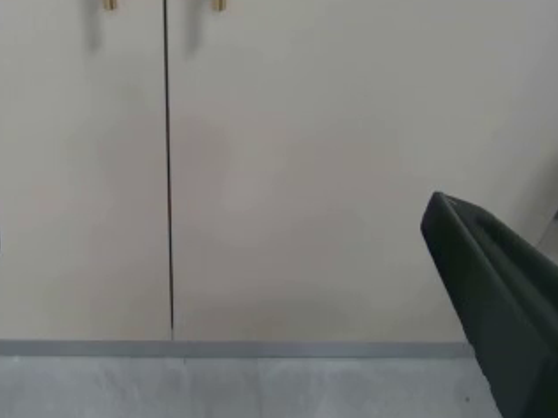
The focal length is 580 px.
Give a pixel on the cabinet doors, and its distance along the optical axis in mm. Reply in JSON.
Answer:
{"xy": [165, 111], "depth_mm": 515}

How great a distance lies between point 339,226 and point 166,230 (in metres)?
0.185

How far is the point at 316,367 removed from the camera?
2.831ft

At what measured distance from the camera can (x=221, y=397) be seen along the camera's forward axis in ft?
2.620

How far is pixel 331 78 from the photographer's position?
521mm

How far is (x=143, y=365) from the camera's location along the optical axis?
822mm

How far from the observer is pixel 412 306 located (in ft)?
2.458

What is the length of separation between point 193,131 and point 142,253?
0.545 feet

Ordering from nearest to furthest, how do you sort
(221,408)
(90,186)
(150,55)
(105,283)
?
1. (150,55)
2. (90,186)
3. (105,283)
4. (221,408)

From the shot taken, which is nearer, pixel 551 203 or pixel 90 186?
pixel 90 186

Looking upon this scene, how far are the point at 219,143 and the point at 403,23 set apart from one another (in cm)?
18.4

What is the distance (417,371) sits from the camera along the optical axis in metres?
0.880

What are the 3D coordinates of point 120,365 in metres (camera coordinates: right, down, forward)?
(-0.233, 0.232, 0.815)

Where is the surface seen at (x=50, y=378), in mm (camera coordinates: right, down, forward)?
(-330, 246, 780)

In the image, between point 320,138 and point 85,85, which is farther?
point 320,138

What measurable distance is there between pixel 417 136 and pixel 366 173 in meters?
0.058

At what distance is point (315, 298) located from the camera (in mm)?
716

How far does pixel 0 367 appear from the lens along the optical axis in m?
0.779
